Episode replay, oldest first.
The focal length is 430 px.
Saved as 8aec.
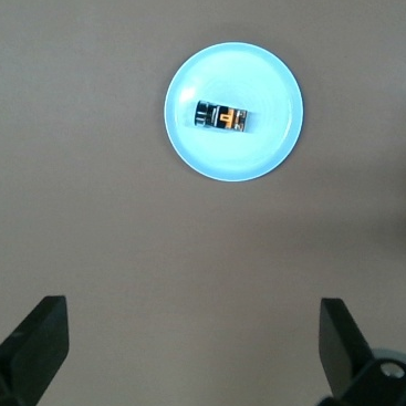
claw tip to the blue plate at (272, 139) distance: 44.3 cm
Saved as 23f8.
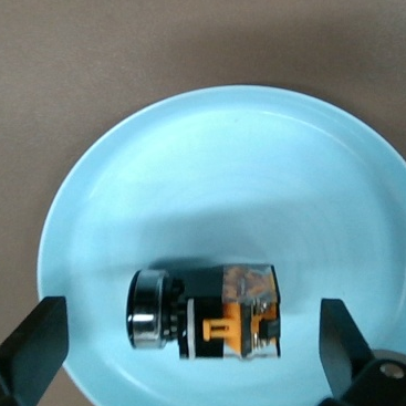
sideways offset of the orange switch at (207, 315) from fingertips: 0.5 cm right
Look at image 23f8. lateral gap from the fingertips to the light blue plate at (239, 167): 1.9 cm right
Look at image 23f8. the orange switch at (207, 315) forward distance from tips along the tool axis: 1.7 cm
